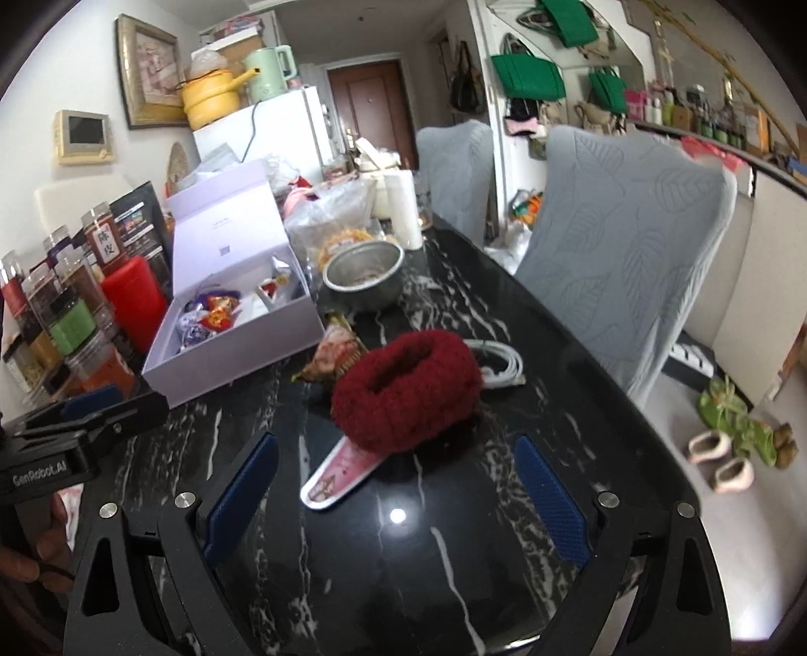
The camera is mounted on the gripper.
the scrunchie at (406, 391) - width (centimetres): 6.8
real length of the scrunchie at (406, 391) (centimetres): 9.9
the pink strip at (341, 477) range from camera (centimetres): 20.2
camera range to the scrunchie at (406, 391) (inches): 7.4
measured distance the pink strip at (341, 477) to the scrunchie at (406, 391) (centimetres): 8.0
